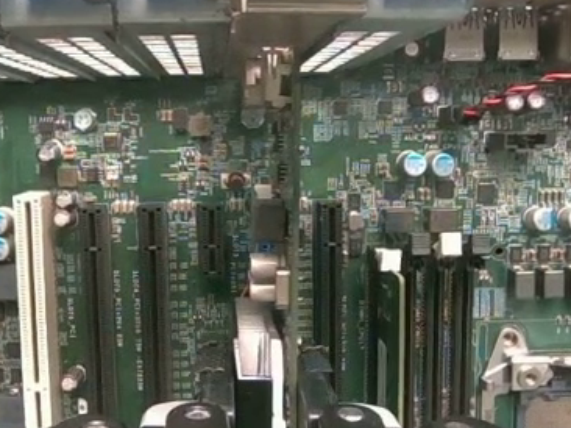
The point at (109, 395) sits 8.6 inches from the camera.
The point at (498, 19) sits 8.1 inches from the camera.
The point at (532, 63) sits 8.6 inches from the camera.
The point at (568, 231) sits 9.1 inches from the camera.
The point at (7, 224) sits 8.0 inches from the camera.
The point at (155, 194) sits 8.4 inches from the camera.
